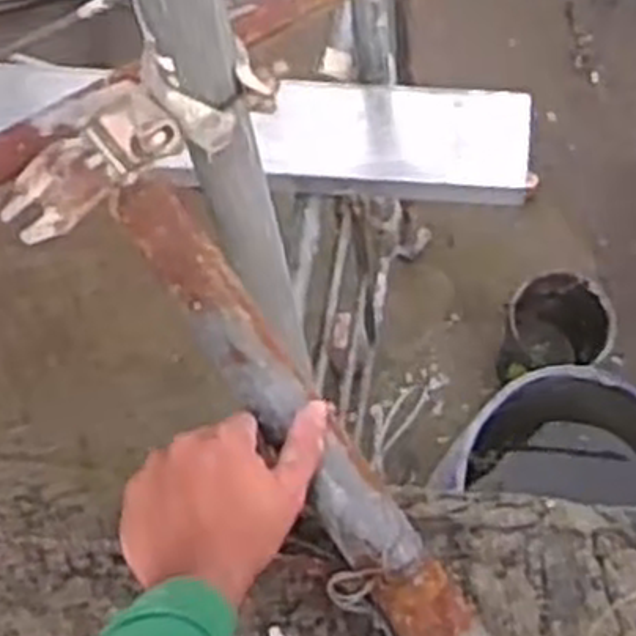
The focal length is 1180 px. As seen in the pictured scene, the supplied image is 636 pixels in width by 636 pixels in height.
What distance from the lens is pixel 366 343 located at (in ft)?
8.384

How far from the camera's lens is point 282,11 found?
130.4cm

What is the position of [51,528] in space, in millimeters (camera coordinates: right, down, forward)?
(-183, 146, 836)

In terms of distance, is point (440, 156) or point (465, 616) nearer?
point (465, 616)

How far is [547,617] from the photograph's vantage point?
0.788 metres

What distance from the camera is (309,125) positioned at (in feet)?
5.506

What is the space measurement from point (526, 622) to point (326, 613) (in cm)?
13.6

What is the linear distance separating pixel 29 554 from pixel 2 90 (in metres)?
1.002

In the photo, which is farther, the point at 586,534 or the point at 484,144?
the point at 484,144

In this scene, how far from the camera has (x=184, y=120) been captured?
2.432 feet

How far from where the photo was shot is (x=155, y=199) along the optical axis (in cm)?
84.7

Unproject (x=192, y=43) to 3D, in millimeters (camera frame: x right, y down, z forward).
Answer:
(-70, -156, 690)

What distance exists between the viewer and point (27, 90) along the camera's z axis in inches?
65.92

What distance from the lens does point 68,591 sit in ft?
2.642

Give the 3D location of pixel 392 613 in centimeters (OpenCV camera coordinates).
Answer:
(4.8, 19.1, 76.1)

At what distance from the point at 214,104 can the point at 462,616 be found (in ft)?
1.169

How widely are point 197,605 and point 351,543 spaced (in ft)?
0.432

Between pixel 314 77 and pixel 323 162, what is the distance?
0.389 feet

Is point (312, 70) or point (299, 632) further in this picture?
point (312, 70)

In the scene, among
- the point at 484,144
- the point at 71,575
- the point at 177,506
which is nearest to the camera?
the point at 177,506

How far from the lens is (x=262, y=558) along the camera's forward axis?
0.741 m

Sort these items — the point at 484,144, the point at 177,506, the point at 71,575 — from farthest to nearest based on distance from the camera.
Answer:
the point at 484,144
the point at 71,575
the point at 177,506

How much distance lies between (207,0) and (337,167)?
3.317 ft
